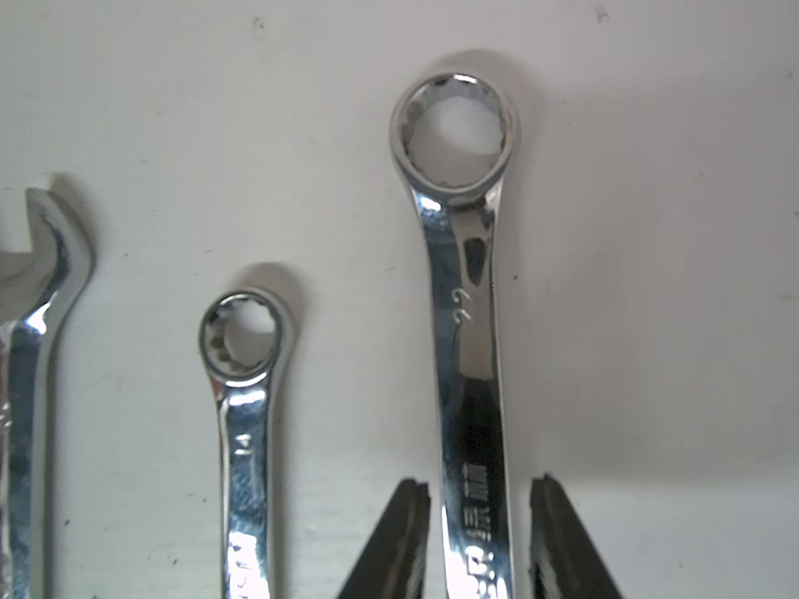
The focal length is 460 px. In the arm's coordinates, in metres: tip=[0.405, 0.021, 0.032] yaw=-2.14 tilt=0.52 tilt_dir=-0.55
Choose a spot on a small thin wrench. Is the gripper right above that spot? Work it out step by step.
Small thin wrench: at (241, 384)
Going straight down, the gripper lands at: (469, 467)
Offset right in the picture ≈ -0.058 m
Offset up in the picture ≈ 0.017 m
Picture right, in the arm's axes = (cos(yaw), sin(yaw)) = (cos(-2.14), sin(-2.14)) = (-0.539, -0.842)
Picture up, in the arm's axes = (-sin(yaw), cos(yaw)) = (0.842, -0.539)
Move = offset right * picture right + offset up * picture up = -0.058 * (-0.539, -0.842) + 0.017 * (0.842, -0.539) = (0.046, 0.040) m
Goal = tip + move = (0.405, 0.021) + (0.046, 0.040) = (0.451, 0.061) m
Length of the move = sqrt(0.046^2 + 0.040^2) = 0.061 m
Lined up (within 0.02 m)? 0.061 >= 0.02, so no
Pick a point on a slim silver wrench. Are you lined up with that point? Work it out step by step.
Slim silver wrench: at (10, 310)
Going straight down, the gripper lands at: (469, 467)
Offset right in the picture ≈ -0.121 m
Offset up in the picture ≈ 0.035 m
Picture right, in the arm's axes = (cos(yaw), sin(yaw)) = (cos(-2.14), sin(-2.14)) = (-0.539, -0.842)
Picture up, in the arm's axes = (-sin(yaw), cos(yaw)) = (0.842, -0.539)
Move = offset right * picture right + offset up * picture up = -0.121 * (-0.539, -0.842) + 0.035 * (0.842, -0.539) = (0.095, 0.083) m
Goal = tip + move = (0.405, 0.021) + (0.095, 0.083) = (0.500, 0.104) m
Length of the move = sqrt(0.095^2 + 0.083^2) = 0.126 m
Lined up (within 0.02 m)? 0.126 >= 0.02, so no
